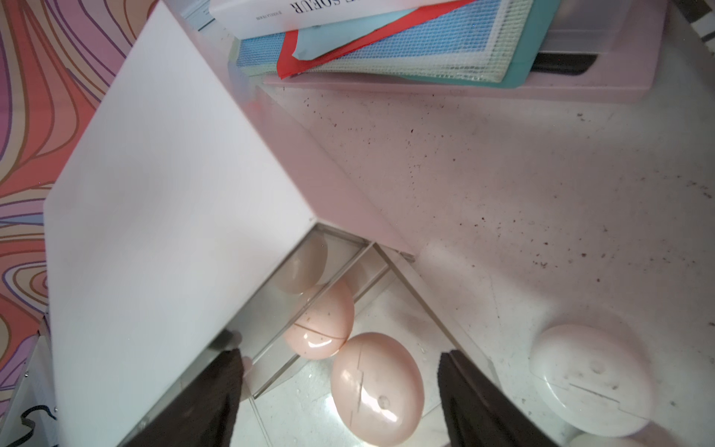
* **depth at the glossy beige-pink pebble-shaped case seen at (377,387) (centimetres):** 12
* **distance from camera to point (601,152) (centimetres):** 16
* **point (534,179) z distance from camera (centimetres):** 17
* **point (479,285) range from camera (centimetres):** 18
* **distance point (241,161) to the glossy beige-pink pebble-shaped case seen at (377,387) (centimetres):** 11
* **point (317,102) z-depth (centimetres):** 27
